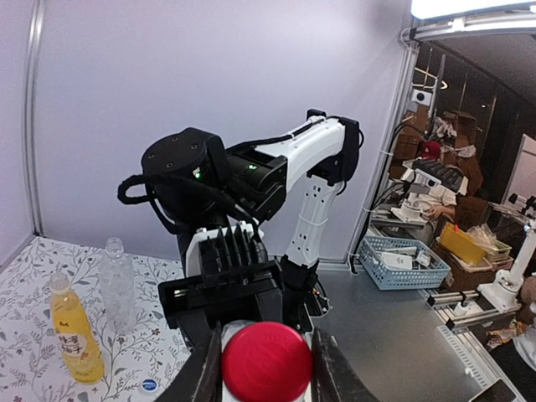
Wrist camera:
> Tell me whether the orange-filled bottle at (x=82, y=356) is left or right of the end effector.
left
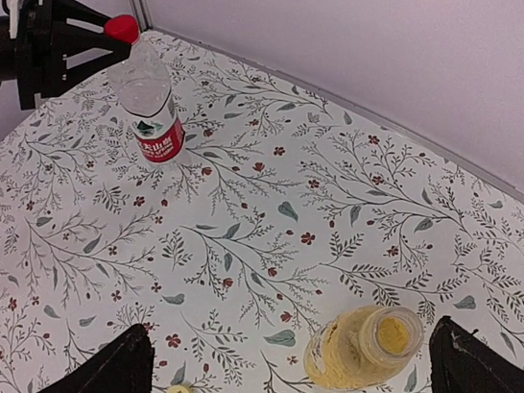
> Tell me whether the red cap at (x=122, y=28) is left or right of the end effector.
left
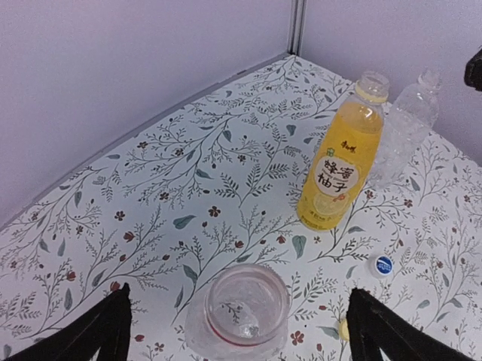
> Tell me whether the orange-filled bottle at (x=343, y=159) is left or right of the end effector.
right
